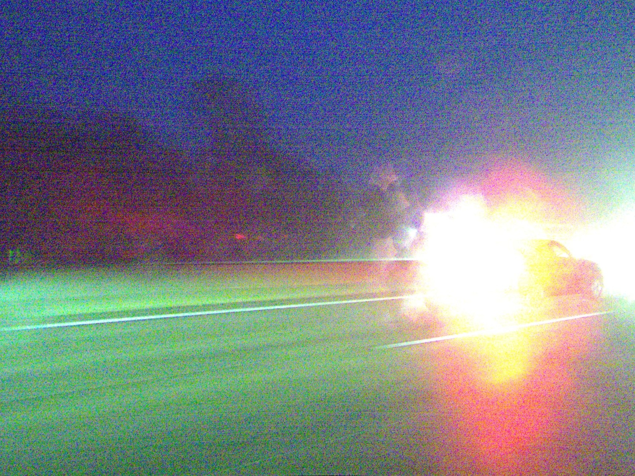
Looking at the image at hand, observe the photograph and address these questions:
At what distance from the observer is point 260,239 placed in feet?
141

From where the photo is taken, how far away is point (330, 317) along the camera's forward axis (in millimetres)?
7535

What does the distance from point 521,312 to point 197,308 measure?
275 inches

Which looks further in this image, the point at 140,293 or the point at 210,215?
the point at 210,215

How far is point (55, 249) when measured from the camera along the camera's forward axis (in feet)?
115

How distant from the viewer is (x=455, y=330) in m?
6.58

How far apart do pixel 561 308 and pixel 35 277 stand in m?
11.5

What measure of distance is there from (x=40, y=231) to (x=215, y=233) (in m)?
14.3

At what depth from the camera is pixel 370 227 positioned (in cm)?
4857

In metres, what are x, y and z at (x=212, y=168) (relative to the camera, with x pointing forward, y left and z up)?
(45.79, 12.19, 7.71)

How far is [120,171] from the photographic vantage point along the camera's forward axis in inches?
1551

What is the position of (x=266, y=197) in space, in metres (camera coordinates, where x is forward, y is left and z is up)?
(41.47, 5.35, 4.08)

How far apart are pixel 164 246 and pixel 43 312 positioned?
31.6 metres

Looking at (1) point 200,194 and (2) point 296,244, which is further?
(2) point 296,244

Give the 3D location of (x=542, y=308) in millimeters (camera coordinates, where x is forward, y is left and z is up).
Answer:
(8833, -5196, -1559)

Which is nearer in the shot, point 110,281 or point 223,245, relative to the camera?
point 110,281

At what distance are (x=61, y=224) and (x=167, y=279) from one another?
2974 cm

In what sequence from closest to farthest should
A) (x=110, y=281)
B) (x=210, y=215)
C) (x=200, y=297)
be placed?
(x=110, y=281)
(x=200, y=297)
(x=210, y=215)

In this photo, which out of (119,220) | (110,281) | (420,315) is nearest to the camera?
(420,315)

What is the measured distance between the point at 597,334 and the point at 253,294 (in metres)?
7.33

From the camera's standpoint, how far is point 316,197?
4606 centimetres

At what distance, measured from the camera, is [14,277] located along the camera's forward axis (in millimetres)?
7957

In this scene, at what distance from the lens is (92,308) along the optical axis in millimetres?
8403
